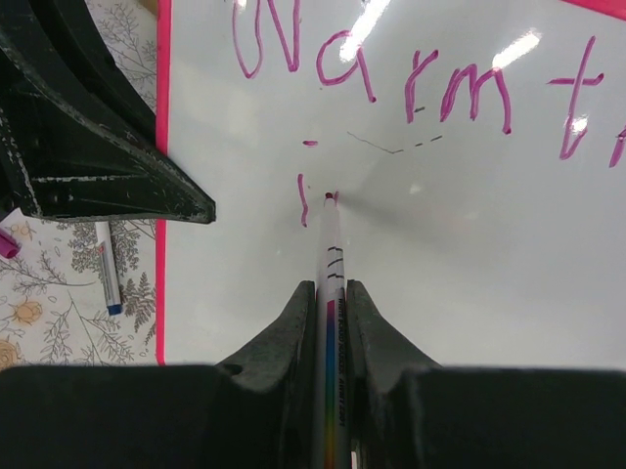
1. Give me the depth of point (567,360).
Approximately 0.220 metres
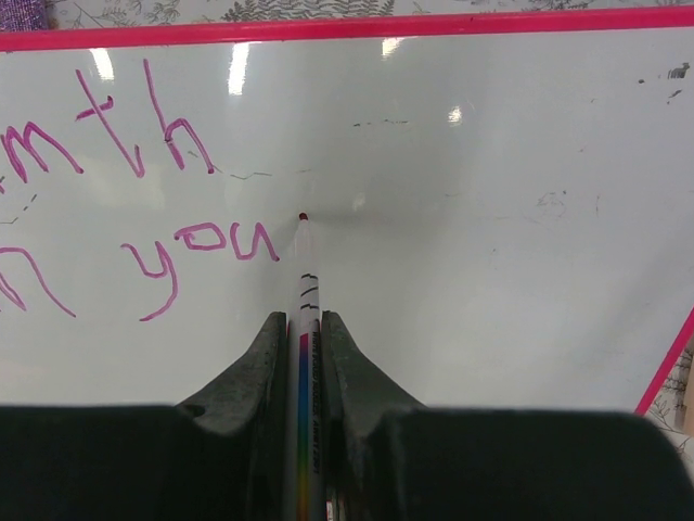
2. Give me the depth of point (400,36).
Approximately 0.157 metres
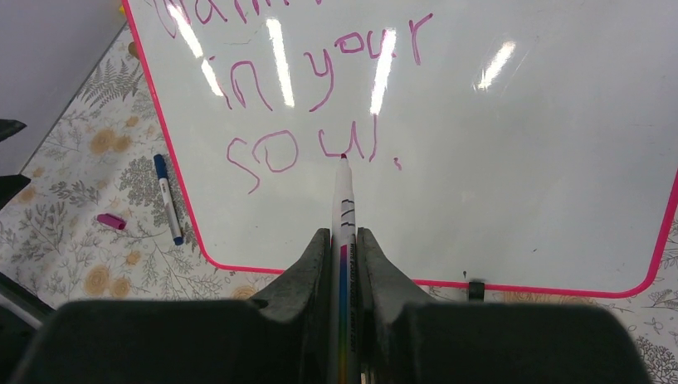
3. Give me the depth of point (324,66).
Approximately 0.277 metres
